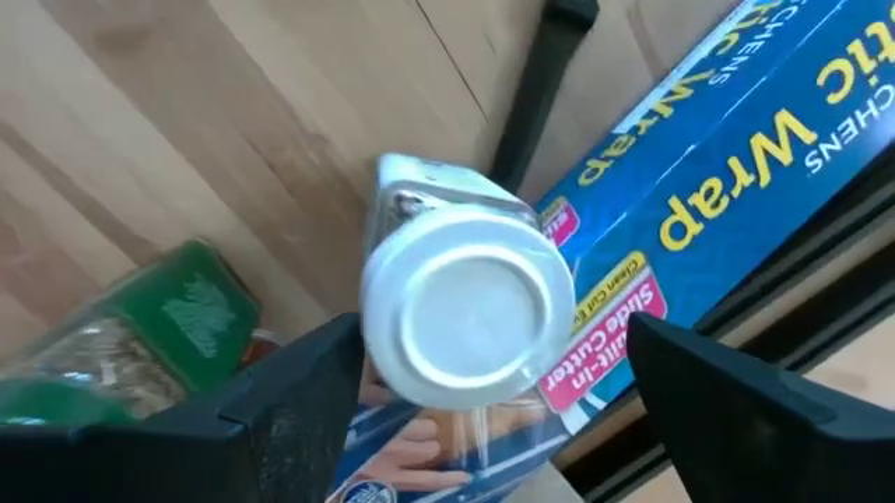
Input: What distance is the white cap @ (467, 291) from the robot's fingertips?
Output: From the end effector fingertips to the white cap @ (467, 291) it is 0.9 in.
